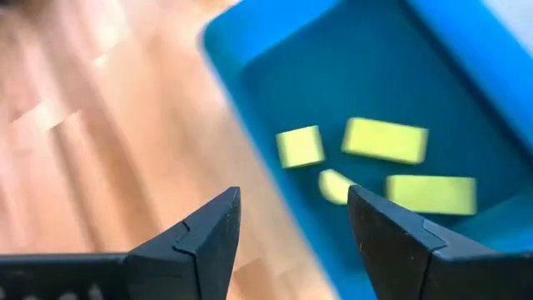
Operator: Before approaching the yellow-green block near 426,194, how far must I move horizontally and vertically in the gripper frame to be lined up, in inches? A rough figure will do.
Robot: The gripper should go 4 in to the right and 2 in down.
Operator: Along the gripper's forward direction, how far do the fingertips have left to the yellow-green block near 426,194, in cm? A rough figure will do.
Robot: 10 cm from the fingertips.
